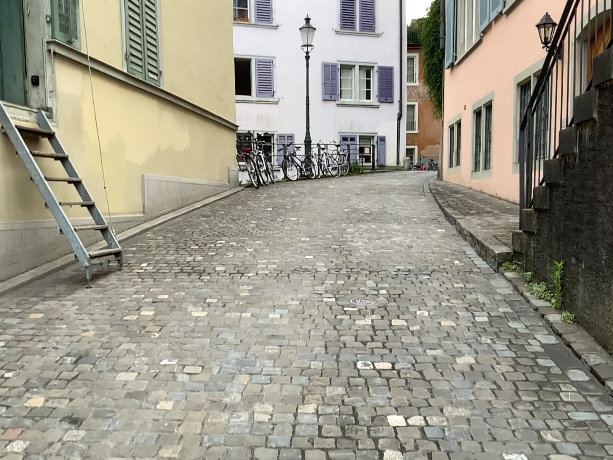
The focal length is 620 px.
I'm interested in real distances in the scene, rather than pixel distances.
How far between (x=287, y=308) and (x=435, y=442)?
187 centimetres

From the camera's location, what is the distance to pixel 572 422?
9.02 feet

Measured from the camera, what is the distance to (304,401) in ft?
9.55

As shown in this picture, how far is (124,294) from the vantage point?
4.62 metres

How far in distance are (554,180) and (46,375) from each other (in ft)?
11.1

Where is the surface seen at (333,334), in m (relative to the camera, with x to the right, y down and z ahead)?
(0.17, 0.64, 3.78)

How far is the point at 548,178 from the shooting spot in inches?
171

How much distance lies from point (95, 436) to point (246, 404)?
68 cm

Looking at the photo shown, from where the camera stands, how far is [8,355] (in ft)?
11.2

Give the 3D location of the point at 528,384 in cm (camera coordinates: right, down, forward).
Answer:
(112, 77, 311)

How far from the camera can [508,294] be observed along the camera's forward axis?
469 centimetres

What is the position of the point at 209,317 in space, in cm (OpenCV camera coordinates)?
(-65, 58, 409)

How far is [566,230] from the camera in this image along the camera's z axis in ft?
13.2

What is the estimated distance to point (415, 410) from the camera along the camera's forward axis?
9.30 ft

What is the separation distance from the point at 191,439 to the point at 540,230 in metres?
3.10

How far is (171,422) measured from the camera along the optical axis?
8.83 ft
